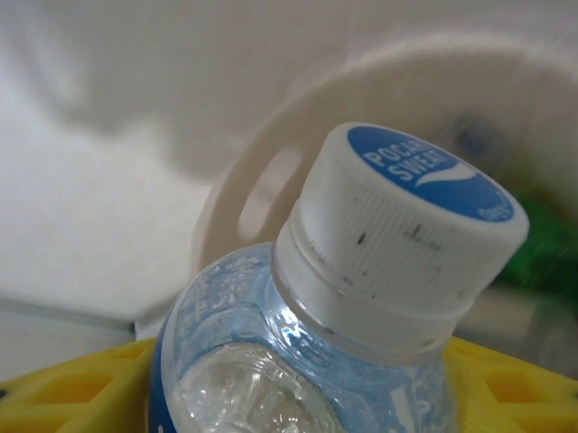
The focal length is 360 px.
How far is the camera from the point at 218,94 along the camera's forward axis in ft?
1.247

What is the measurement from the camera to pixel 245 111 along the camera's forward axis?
0.406 metres

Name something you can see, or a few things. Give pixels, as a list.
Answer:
- clear bottle (244, 298)

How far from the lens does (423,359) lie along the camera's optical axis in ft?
0.228

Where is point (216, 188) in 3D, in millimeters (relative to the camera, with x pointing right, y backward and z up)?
(-58, -286, 25)

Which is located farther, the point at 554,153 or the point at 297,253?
the point at 554,153

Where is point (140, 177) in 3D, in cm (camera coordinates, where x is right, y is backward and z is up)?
(-19.3, -46.0, 5.5)

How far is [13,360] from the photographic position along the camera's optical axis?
25.79 inches

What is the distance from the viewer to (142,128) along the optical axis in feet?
1.305

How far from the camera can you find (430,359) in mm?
71

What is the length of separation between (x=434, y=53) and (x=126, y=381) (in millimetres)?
242

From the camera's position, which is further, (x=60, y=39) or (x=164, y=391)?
(x=60, y=39)

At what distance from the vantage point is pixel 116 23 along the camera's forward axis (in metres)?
0.303

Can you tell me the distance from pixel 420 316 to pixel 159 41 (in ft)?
1.133

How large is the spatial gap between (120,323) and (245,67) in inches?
28.10

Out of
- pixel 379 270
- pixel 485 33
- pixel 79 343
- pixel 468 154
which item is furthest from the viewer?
pixel 79 343

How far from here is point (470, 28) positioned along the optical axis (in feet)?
0.661

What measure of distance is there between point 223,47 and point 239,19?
3.1 cm
